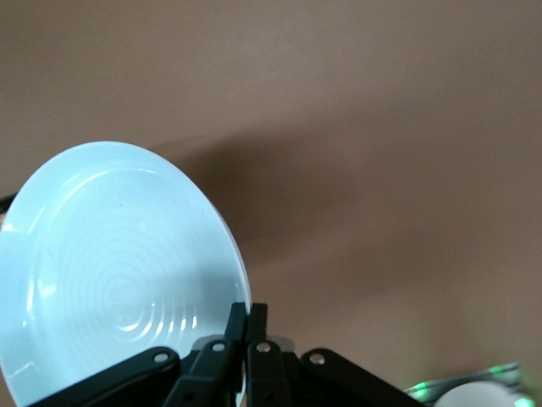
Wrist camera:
<question>please estimate depth for the plate at 118,264</question>
<answer>8.0 inches</answer>
<question>Estimate how far from the lens the spot at 399,251 is.</question>
<answer>20.3 inches</answer>
<question>What's the extra depth of the spot at 518,335 beyond the spot at 430,135?</question>
<answer>4.0 inches</answer>
<question>Range to the spot at 507,302?</question>
<answer>21.1 inches</answer>
